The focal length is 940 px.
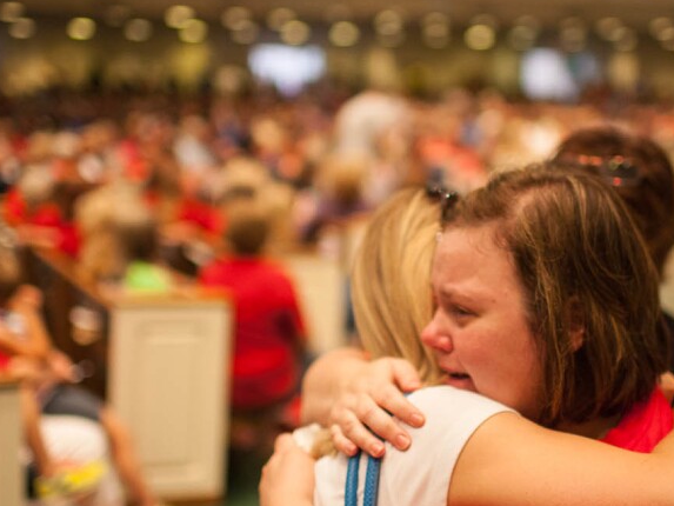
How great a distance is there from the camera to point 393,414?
1211 millimetres

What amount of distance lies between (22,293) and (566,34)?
94.5 feet

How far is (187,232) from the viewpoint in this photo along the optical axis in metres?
7.16

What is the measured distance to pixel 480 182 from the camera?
146 cm

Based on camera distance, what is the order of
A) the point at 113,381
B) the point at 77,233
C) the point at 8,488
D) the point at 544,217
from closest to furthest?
the point at 544,217 → the point at 8,488 → the point at 113,381 → the point at 77,233

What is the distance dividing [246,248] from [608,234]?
4011 millimetres

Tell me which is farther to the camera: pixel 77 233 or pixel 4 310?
pixel 77 233

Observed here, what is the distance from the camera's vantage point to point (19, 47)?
20.5 feet

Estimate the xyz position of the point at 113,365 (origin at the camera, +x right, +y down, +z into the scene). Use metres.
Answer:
(-1.12, 0.57, 4.81)

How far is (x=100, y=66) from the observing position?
60.6 ft

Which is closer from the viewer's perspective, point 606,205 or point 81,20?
point 606,205

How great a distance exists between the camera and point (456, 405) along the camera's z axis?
117 cm

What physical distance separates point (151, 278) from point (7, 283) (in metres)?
1.18

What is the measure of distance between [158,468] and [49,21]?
13.7ft

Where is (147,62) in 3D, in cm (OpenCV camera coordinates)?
(-543, -547, 2758)

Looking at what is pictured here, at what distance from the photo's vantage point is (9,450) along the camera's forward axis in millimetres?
3069

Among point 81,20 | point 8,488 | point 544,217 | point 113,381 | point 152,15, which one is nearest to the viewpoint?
point 544,217

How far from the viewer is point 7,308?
4.08 m

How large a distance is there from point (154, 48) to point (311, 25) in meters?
5.41

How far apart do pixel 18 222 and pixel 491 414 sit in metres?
6.96

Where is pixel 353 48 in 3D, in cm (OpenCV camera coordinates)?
(57, -689, 3193)

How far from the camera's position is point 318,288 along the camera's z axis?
21.3ft

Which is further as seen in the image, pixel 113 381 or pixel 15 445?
pixel 113 381
